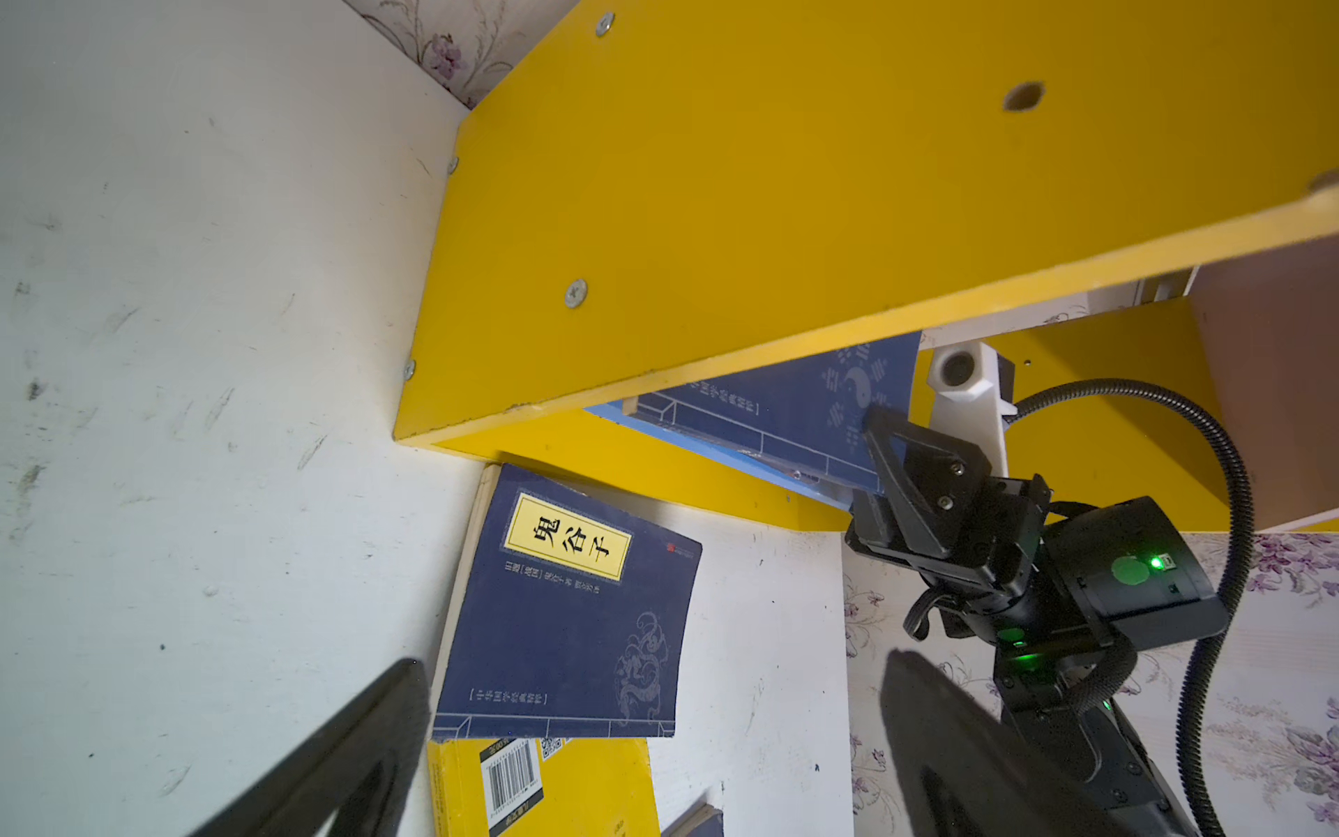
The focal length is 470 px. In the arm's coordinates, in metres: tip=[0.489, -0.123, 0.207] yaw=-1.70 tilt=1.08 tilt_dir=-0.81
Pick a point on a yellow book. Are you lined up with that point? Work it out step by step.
Yellow book: at (518, 786)
Spot straight below the gripper: (324, 619)
Error right in the image: about 0.099 m
Error up in the image: about -0.084 m
Image right, in the arm's axes = (cos(yaw), sin(yaw)) = (cos(-1.70), sin(-1.70)) = (-0.129, -0.992)
Image up, in the arm's axes = (-sin(yaw), cos(yaw)) = (0.992, -0.129)
Move = error right * image right + error up * image up = 0.099 * (-0.129, -0.992) + (-0.084) * (0.992, -0.129) = (-0.096, -0.087) m
New position = tip + move = (0.489, -0.123) + (-0.096, -0.087) = (0.393, -0.210) m
Distance to move = sqrt((-0.096)^2 + (-0.087)^2) = 0.130 m
Lined up (within 0.02 m)? 0.130 >= 0.02, so no
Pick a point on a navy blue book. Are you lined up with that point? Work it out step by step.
Navy blue book: at (574, 579)
Spot straight below the gripper: (324, 619)
Error right in the image: about 0.128 m
Error up in the image: about 0.014 m
Image right, in the arm's axes = (cos(yaw), sin(yaw)) = (cos(-1.70), sin(-1.70)) = (-0.129, -0.992)
Image up, in the arm's axes = (-sin(yaw), cos(yaw)) = (0.992, -0.129)
Move = error right * image right + error up * image up = 0.128 * (-0.129, -0.992) + 0.014 * (0.992, -0.129) = (-0.003, -0.129) m
New position = tip + move = (0.489, -0.123) + (-0.003, -0.129) = (0.486, -0.252) m
Distance to move = sqrt((-0.003)^2 + (-0.129)^2) = 0.129 m
Lined up (within 0.02 m)? 0.129 >= 0.02, so no
